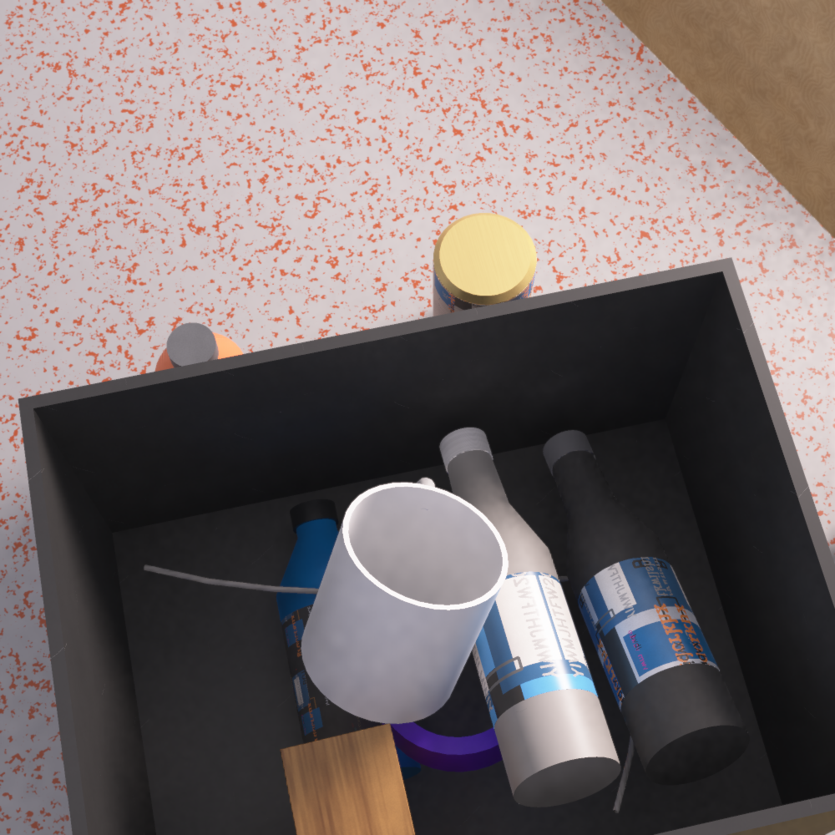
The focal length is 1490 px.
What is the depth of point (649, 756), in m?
0.80
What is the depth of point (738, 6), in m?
1.25
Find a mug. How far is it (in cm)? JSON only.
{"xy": [389, 631], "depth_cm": 77.5}
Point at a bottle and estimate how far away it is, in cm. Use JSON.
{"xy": [532, 653], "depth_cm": 81.4}
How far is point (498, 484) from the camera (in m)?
0.90
